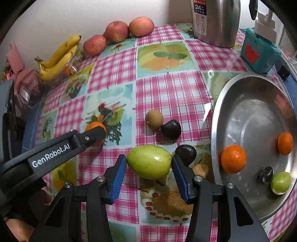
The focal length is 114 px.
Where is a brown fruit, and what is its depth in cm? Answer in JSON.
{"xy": [154, 119], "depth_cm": 14.9}
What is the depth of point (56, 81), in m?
0.294
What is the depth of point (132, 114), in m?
0.185
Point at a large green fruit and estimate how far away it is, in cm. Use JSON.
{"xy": [149, 161], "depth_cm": 11.2}
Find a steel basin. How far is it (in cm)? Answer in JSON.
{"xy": [216, 119], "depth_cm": 11.7}
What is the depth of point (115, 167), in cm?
9.0
